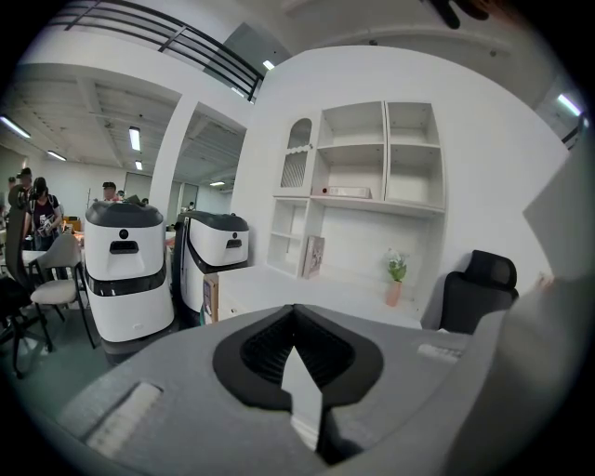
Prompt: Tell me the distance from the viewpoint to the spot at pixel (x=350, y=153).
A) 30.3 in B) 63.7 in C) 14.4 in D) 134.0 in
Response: A

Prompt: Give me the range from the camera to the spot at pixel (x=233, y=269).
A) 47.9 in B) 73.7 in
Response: A

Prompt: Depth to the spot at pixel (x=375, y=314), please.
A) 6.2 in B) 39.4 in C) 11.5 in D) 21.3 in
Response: D

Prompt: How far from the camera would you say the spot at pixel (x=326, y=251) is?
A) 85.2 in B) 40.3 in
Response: B

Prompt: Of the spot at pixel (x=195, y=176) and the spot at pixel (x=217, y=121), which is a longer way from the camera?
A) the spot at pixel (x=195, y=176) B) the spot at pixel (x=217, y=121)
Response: A

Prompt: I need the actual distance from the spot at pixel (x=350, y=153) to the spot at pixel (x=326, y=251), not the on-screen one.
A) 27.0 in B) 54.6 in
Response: A

